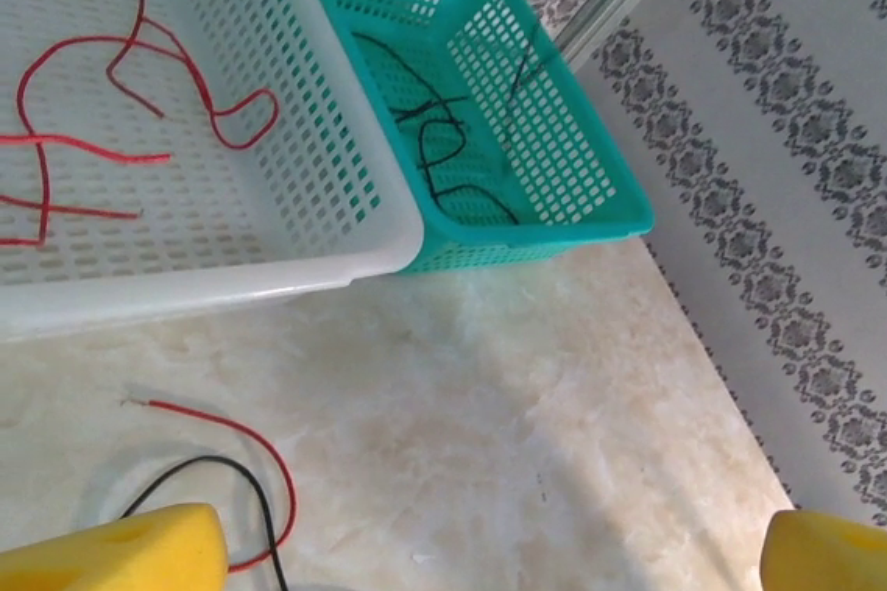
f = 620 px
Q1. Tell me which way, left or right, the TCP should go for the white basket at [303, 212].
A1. Left.

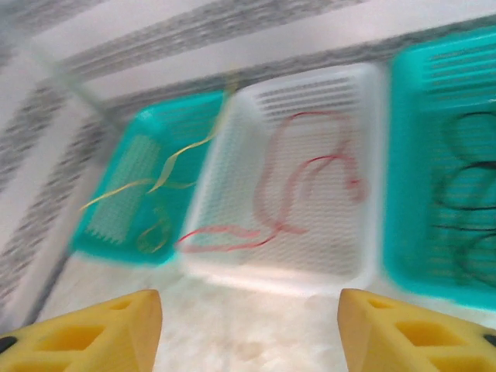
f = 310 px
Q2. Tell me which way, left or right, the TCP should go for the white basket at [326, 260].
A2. Right.

